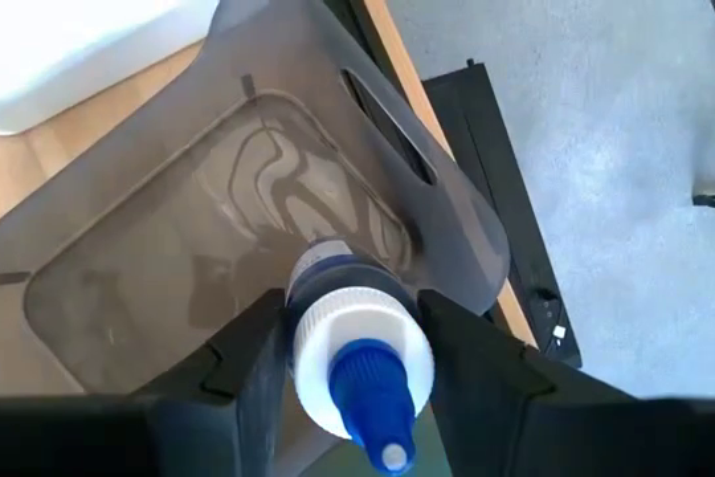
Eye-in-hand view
Prompt: Is the grey bin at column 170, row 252 right of the gripper or left of it?
Response: Pretty sure it's left.

Prompt: How far away from the fingertips is the blue-tipped squeeze bottle?
Response: It's 0.029m.

Prompt: How far does the arm still need to advance before the fingertips are even with the grey bin?
Response: 0.107m in the pointing direction.

